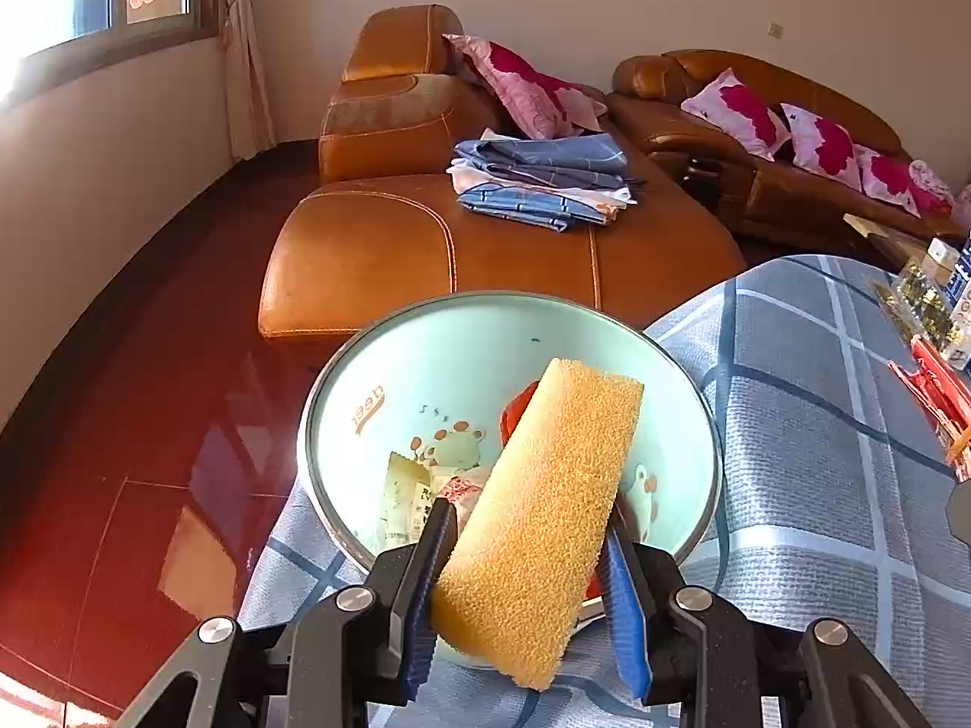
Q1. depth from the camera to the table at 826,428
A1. 232 mm

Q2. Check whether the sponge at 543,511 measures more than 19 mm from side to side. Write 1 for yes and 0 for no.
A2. 1

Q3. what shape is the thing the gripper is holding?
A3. it's a long rectangular block.

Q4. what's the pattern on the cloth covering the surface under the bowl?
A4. blue and white plaid

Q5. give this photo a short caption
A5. gripper holding a sponge in a living room

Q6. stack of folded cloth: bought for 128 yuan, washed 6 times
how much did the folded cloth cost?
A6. 128 yuan

